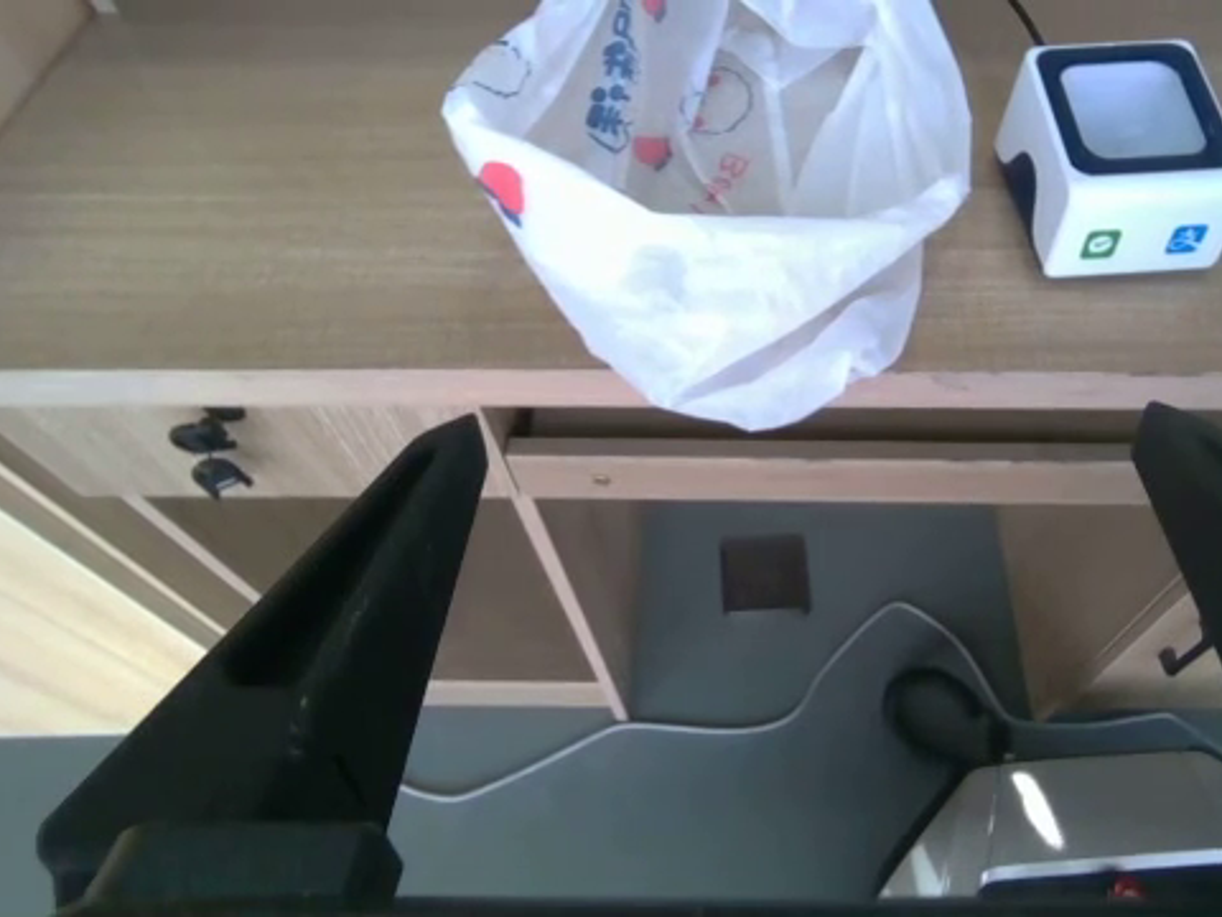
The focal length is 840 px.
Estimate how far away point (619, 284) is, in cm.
35.4
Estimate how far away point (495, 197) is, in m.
0.370
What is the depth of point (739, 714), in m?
1.023
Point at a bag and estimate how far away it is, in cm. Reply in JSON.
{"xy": [714, 143], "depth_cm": 50.2}
